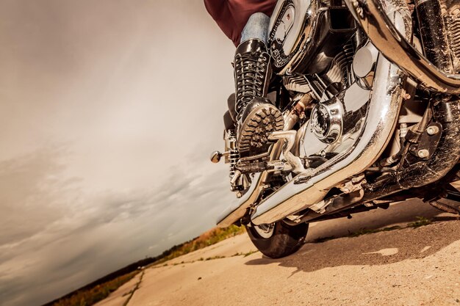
**Question:** Not the length, the width: how wide is the leather boot? Measure in meters. No need to be exact.
**Answer:** 0.11

**Question:** How long do you think the boot laces is? Measure in meters. No need to be exact.
**Answer:** 0.22

**Question:** How long is the leather boot? Measure in meters. No need to be exact.
**Answer:** 0.39

**Question:** Wider than 0.1 metres? I mean the black tire at <279, 239>.
**Answer:** Yes

